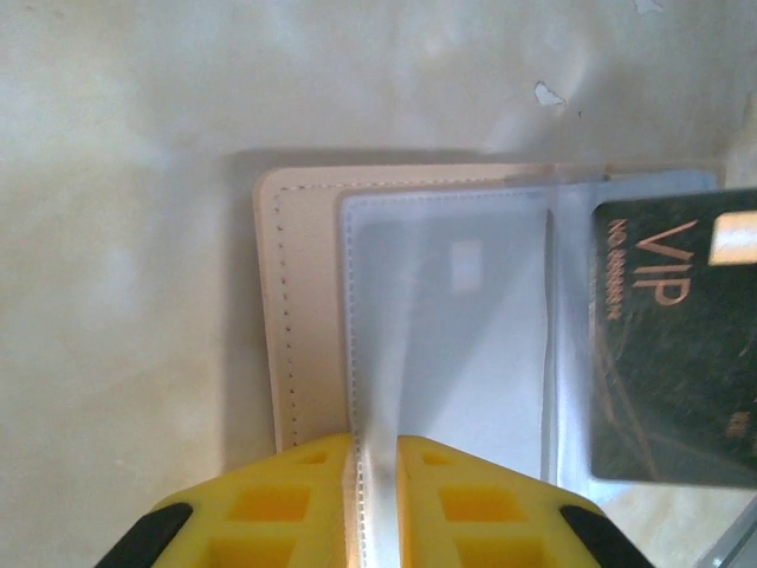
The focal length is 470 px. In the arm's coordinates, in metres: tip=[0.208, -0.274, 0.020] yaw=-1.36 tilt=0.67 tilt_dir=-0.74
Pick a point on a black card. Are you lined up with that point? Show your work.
Black card: pixel (668, 343)
Going straight down, the gripper lands at: (363, 449)
Error right in the picture ≈ 0.073 m
Error up in the picture ≈ 0.019 m
Picture right, in the arm's axes = (cos(yaw), sin(yaw)) = (cos(-1.36), sin(-1.36)) = (0.209, -0.978)
Picture up, in the arm's axes = (-sin(yaw), cos(yaw)) = (0.978, 0.209)
Move = error right · picture right + error up · picture up = 0.073 · (0.209, -0.978) + 0.019 · (0.978, 0.209) = (0.034, -0.067) m
Target = tip + move = (0.208, -0.274) + (0.034, -0.067) = (0.242, -0.341) m
Length of the move = √(0.034² + (-0.067)²) = 0.075 m
Lined up (within 0.02 m)? 0.075 ≥ 0.02, so no
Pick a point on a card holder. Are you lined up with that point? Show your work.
Card holder: pixel (309, 308)
Going straight down, the gripper lands at: (363, 449)
Error right in the picture ≈ -0.012 m
Error up in the picture ≈ 0.031 m
Picture right, in the arm's axes = (cos(yaw), sin(yaw)) = (cos(-1.36), sin(-1.36)) = (0.209, -0.978)
Picture up, in the arm's axes = (-sin(yaw), cos(yaw)) = (0.978, 0.209)
Move = error right · picture right + error up · picture up = -0.012 · (0.209, -0.978) + 0.031 · (0.978, 0.209) = (0.028, 0.018) m
Target = tip + move = (0.208, -0.274) + (0.028, 0.018) = (0.236, -0.256) m
Length of the move = √(0.028² + 0.018²) = 0.033 m
Lined up (within 0.02 m)? 0.033 ≥ 0.02, so no
